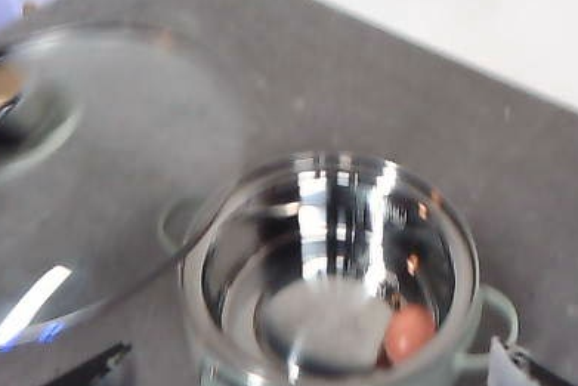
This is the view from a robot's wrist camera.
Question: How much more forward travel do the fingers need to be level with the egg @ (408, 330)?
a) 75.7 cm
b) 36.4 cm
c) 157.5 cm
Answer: b) 36.4 cm

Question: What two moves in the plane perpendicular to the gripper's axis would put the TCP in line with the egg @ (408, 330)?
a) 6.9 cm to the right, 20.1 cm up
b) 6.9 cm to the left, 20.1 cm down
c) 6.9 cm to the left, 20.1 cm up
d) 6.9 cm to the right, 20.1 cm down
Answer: d) 6.9 cm to the right, 20.1 cm down

